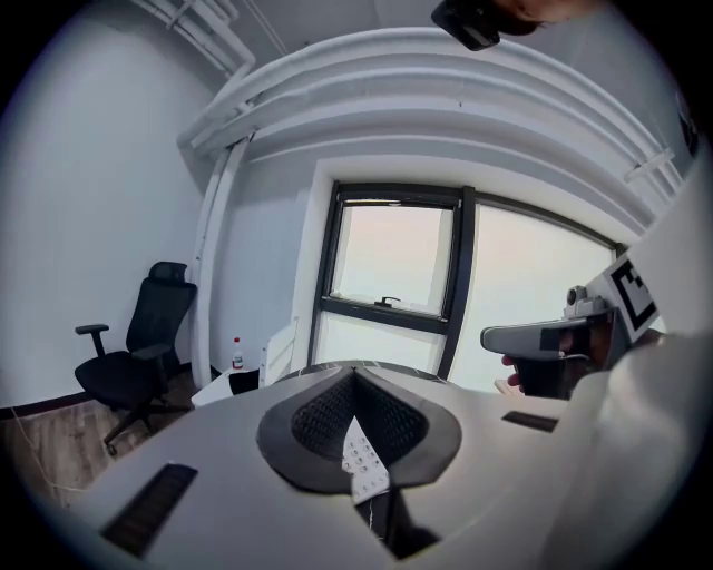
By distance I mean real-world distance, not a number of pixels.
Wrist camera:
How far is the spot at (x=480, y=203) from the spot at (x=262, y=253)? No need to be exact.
151 centimeters
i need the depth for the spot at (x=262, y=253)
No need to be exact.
102 centimeters
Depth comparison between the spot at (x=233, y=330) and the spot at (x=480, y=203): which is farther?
The spot at (x=233, y=330)
